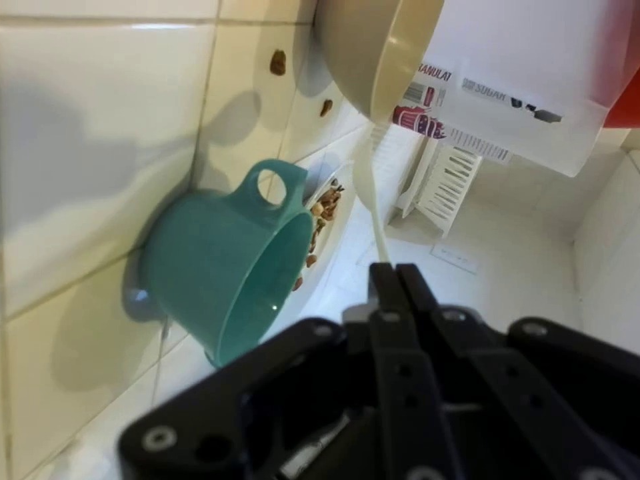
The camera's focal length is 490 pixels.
Of the beige bowl and the teal cup, the one with the larger depth is the beige bowl.
The true width of the teal cup is 9.2cm.
The distance separating the teal cup at column 227, row 244 and the beige bowl at column 373, row 32 is roughly 14.7cm.
